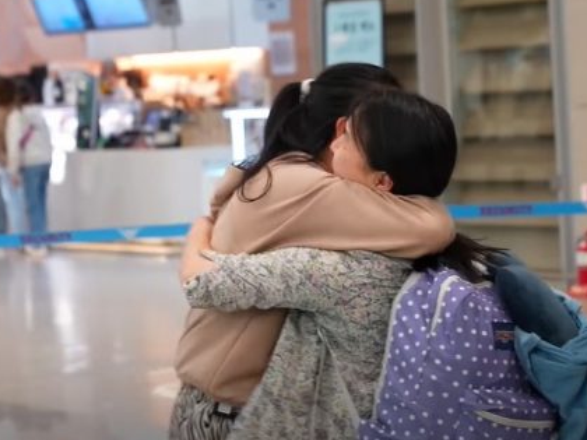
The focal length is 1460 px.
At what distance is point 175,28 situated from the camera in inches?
430

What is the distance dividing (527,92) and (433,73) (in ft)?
1.93

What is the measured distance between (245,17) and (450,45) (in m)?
2.20

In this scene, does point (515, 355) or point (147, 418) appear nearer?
point (515, 355)

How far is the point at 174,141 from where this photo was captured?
1194 centimetres

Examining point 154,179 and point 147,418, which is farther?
point 154,179

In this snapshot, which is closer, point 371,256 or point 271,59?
point 371,256

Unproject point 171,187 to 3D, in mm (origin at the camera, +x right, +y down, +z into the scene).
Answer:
(-1037, -273, 12468)

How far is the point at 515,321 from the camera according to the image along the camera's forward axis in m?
2.35

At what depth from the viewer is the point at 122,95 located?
11799 mm

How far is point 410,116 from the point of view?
236 centimetres

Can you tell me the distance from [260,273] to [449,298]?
30 centimetres

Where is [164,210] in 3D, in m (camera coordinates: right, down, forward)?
(-1.16, -0.09, 13.17)

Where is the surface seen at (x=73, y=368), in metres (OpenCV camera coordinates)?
(-1.07, 0.72, 7.14)

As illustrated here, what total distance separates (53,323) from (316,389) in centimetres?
649

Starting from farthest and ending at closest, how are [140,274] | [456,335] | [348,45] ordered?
[140,274] → [348,45] → [456,335]

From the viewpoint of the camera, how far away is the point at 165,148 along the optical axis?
11946 millimetres

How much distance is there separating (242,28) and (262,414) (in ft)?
28.1

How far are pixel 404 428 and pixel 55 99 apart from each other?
12598 mm

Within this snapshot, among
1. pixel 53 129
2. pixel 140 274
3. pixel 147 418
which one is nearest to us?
pixel 147 418

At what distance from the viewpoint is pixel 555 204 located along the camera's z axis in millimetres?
5547

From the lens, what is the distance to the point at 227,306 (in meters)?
2.31

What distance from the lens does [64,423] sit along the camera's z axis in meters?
5.88
